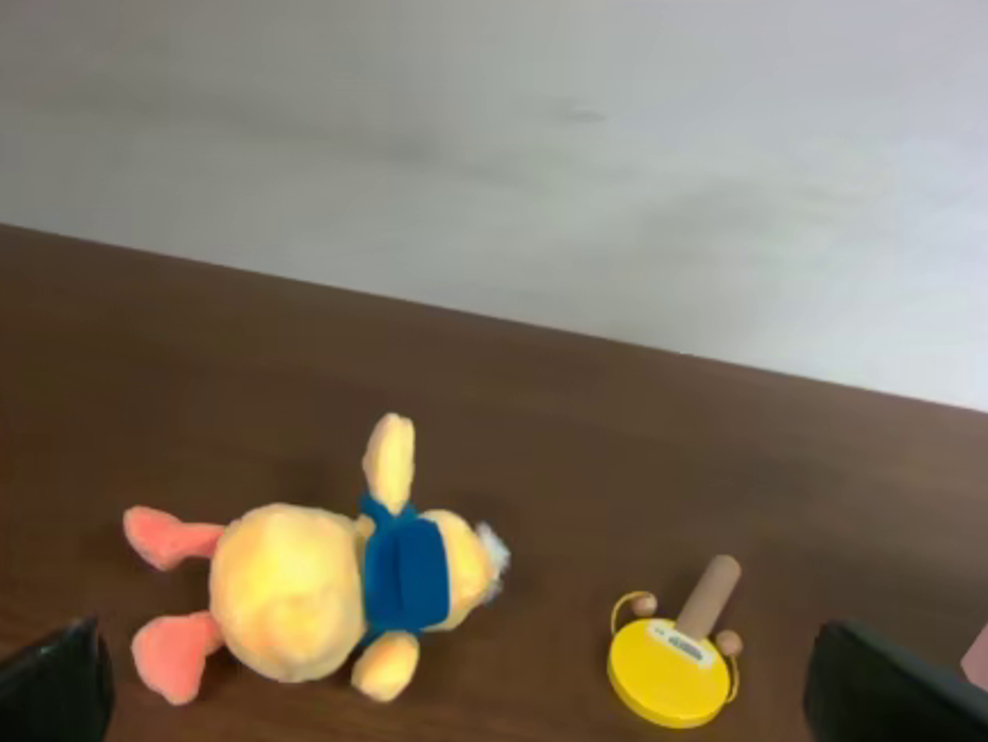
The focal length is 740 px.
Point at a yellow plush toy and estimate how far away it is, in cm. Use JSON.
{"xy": [331, 583], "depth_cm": 27.1}
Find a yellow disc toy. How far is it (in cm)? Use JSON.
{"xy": [671, 674], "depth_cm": 31.0}
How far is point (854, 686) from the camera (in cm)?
8.5
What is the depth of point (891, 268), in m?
0.56
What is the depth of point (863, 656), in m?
0.08
